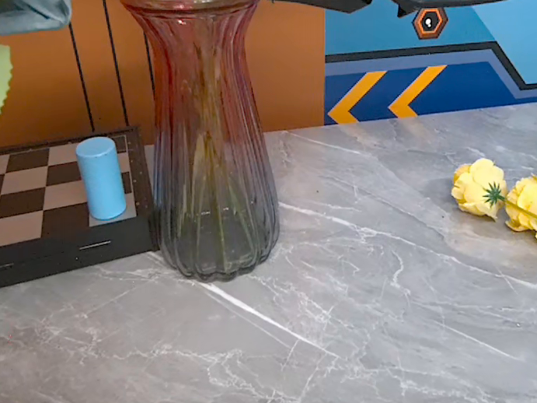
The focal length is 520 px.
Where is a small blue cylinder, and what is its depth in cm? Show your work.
Pixel: (98, 150)
Edges: (93, 137), (109, 218)
Apparent size = √((109 - 93)² + (218 - 137)²) = 83 px
True size ≈ 6.4 cm
Distance = focal length × true size / apparent size = 520 × 6.4 / 83 = 40.1 cm
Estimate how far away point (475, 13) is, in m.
0.66
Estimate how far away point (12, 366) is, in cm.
35.7
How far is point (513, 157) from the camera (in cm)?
60.0
